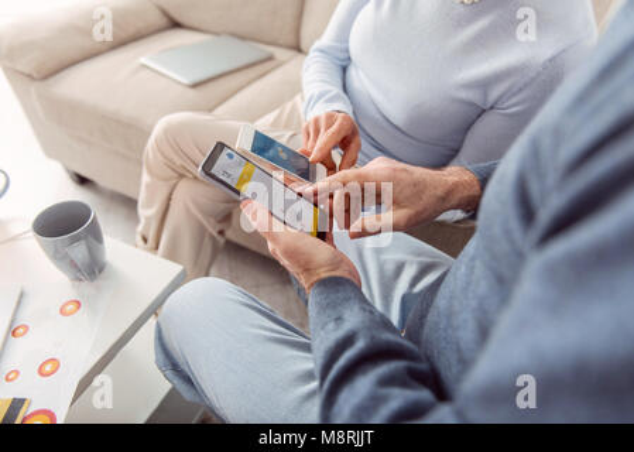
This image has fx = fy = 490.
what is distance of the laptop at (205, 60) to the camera The estimated depth of the laptop at (205, 60) from the camera is 1287 millimeters.
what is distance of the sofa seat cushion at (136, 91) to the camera The estimated depth of the sofa seat cushion at (136, 91) from the camera is 1192 millimeters.
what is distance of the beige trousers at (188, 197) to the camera The estimated depth of the beige trousers at (188, 197) from the camera is 971 millimeters.
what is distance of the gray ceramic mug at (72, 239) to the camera The estimated depth of the gray ceramic mug at (72, 239) from the camera is 637 millimeters.
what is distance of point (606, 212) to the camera The estimated depth of point (606, 212) from the camera is 345 millimeters.
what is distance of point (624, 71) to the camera The estimated depth of point (624, 71) from the camera is 353 millimeters.
